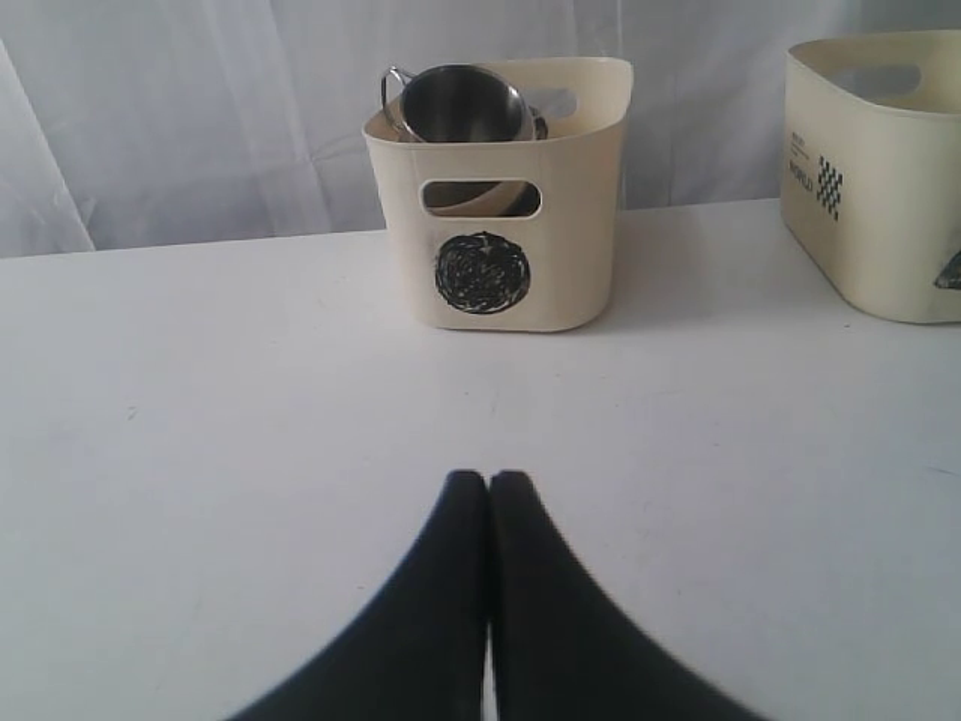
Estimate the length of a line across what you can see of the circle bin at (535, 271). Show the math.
Physical span ≈ 15.6 cm
Edges: (380, 195), (616, 195)
Span in the image = 616 − 380 = 236 px
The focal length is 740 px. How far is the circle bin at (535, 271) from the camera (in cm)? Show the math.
Depth = focal length × physical span / span in the image = 740 × 15.6 / 236 = 48.9 cm
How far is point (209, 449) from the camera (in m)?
0.444
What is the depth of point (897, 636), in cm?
29.7
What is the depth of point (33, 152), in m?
0.770
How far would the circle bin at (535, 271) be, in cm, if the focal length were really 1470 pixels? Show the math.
Depth = focal length × physical span / span in the image = 1470 × 15.6 / 236 = 97.2 cm
